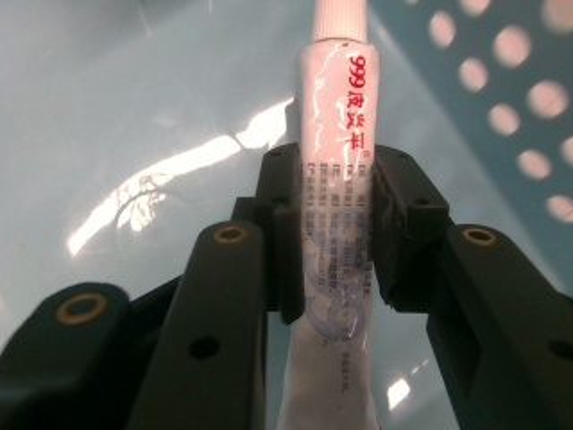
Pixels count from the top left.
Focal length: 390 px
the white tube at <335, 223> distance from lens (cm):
9.0
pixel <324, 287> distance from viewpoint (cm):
9.0
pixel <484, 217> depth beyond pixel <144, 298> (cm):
4.5
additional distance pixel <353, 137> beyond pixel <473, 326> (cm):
2.2
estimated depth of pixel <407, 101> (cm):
12.2
